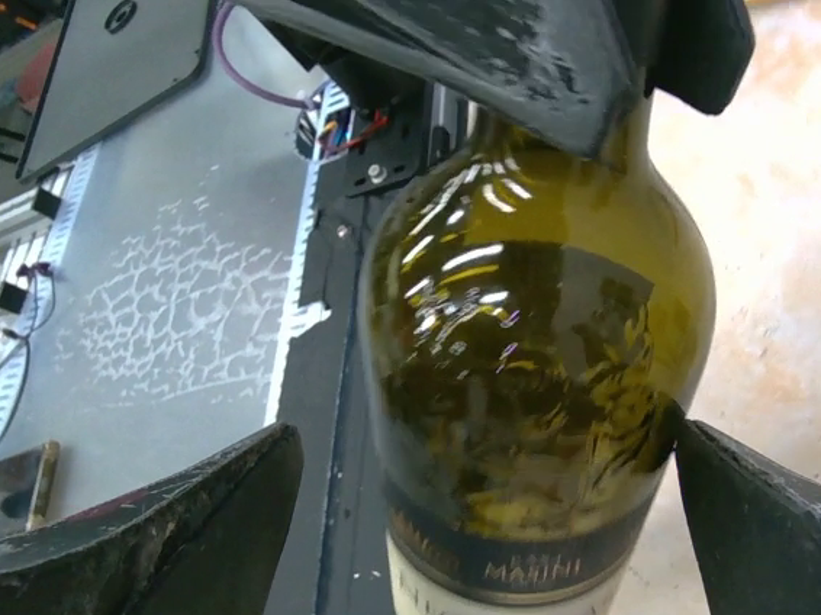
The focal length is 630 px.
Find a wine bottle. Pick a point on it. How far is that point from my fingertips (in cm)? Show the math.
Where the fingertips would meet: at (488, 436), depth ≈ 14.9 cm
Wine bottle: at (537, 290), depth ≈ 10.4 cm
Forward = object depth - fingertip depth = 10.4 - 14.9 = -4.5 cm
Right of the fingertips ≈ 0.9 cm
Down from the fingertips ≈ -3.0 cm
Straight-line distance = √(forward² + right² + down²) = √((-4.5)² + 0.9² + (-3.0)²) = 5.5 cm
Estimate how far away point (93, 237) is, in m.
0.658
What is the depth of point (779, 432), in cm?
28.7
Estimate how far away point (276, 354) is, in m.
0.453
